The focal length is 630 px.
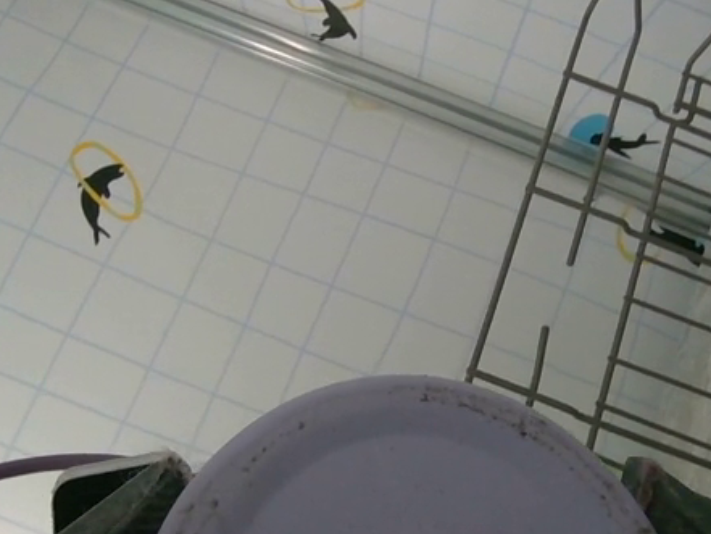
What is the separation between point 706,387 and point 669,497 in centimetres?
56.8

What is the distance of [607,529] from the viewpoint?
0.256ft

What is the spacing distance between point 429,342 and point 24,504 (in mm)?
459

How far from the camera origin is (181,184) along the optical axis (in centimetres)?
74.9

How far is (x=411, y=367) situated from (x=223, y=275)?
23.7cm

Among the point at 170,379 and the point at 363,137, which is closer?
the point at 170,379

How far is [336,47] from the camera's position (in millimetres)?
752

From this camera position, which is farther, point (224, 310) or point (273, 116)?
point (273, 116)

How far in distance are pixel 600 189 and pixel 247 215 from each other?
41.9 centimetres

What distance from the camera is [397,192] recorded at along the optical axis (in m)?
0.748

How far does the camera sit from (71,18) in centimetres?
79.3

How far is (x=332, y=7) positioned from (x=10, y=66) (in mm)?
407

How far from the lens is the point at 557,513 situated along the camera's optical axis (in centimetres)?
7.9

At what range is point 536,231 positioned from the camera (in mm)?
738

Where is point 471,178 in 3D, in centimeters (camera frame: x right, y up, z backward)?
(14.0, 10.6, -75.2)

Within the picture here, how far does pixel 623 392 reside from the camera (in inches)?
27.45

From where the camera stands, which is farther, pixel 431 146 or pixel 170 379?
pixel 431 146

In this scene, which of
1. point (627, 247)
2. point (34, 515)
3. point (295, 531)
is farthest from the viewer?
point (627, 247)

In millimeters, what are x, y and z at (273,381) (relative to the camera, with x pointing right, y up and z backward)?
(-90, -126, -701)

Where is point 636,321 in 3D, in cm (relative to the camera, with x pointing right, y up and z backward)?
(32.6, -6.4, -71.5)

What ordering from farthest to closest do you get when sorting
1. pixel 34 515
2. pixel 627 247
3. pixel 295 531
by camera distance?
1. pixel 627 247
2. pixel 34 515
3. pixel 295 531

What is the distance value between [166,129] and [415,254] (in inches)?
13.03

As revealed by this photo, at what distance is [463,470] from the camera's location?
83 mm
